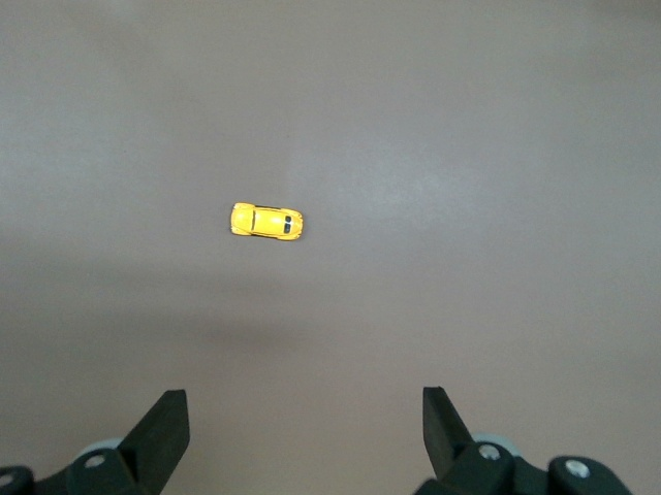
Operator: Tell me the actual length of the car at (265, 220).
Robot: Roughly 105 millimeters.
Operator: the car at (265, 220), width
Robot: Around 42 millimeters, I'd say.
Operator: depth from camera for the car at (265, 220)
Robot: 570 millimeters from the camera.
